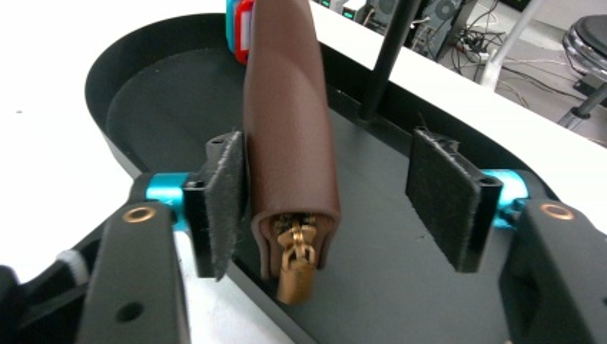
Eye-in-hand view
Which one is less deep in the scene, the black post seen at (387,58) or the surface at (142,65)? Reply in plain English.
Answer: That's the black post seen at (387,58).
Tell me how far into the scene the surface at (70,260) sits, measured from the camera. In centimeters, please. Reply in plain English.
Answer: Around 6.7 centimetres.
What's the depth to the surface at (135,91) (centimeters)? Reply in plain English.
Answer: Around 21.5 centimetres.
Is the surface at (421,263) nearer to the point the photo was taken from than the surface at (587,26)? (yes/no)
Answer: Yes
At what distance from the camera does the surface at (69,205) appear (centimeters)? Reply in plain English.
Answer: The surface at (69,205) sits about 15.9 centimetres away.
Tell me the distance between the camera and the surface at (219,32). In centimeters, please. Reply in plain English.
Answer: Depth: 24.6 centimetres.
